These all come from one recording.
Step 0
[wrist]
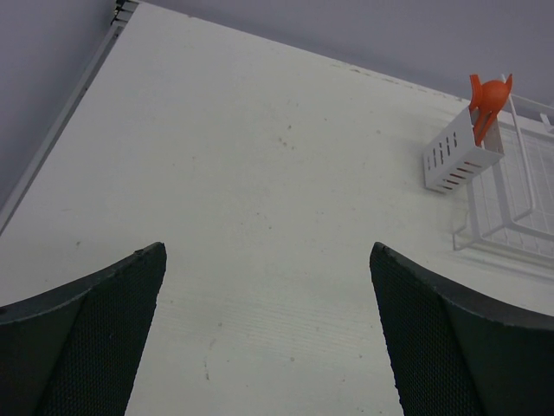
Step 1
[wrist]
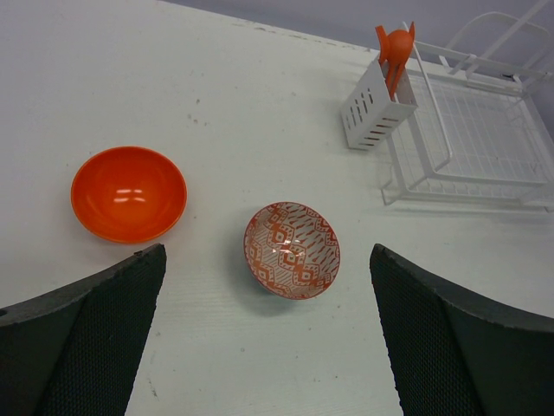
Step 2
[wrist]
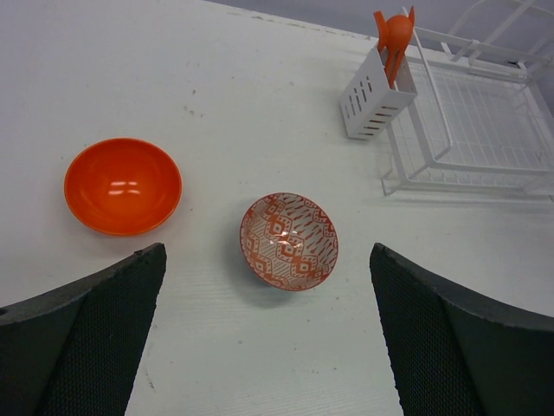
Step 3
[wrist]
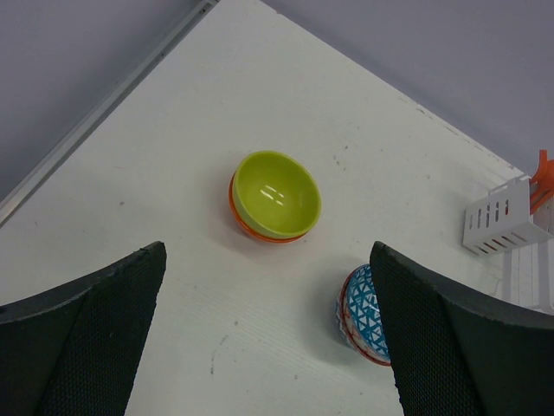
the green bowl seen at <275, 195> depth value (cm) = 43.6
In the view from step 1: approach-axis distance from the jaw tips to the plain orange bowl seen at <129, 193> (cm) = 18.9
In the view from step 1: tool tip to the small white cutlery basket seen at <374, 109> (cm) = 40.5
